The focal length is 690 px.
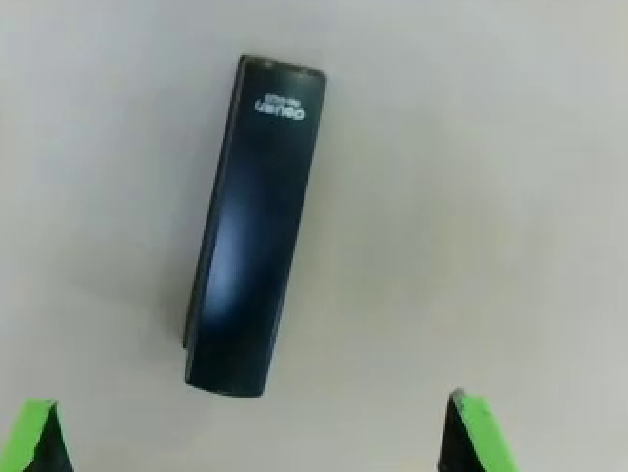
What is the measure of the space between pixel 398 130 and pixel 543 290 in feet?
0.315

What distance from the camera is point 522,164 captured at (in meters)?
0.274

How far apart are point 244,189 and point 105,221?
0.071 meters

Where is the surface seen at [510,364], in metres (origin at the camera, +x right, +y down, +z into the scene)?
(0.088, 0.057, 0.298)

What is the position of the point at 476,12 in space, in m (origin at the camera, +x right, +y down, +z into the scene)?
(0.065, -0.086, 0.256)

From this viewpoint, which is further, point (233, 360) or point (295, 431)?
point (295, 431)

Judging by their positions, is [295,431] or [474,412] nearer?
[474,412]

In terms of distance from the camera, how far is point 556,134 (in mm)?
273

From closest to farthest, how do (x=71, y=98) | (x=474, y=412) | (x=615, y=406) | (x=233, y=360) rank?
(x=474, y=412), (x=233, y=360), (x=71, y=98), (x=615, y=406)

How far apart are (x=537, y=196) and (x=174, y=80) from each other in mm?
154

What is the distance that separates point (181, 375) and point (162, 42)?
13.5 cm

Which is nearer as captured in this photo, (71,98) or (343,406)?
(71,98)

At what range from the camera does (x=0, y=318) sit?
267 mm

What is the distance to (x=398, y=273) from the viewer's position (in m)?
0.280

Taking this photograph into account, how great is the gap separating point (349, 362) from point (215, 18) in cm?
14.9

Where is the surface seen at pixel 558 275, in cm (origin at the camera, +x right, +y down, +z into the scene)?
(10.6, 1.7, 28.9)

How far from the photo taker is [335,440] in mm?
298

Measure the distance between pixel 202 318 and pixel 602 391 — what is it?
0.200m

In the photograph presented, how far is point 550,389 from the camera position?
0.997ft

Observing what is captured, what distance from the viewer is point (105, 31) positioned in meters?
0.243

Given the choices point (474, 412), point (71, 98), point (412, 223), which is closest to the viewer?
point (474, 412)

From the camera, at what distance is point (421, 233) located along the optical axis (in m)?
0.277

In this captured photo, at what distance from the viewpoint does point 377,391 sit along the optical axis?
0.962 feet
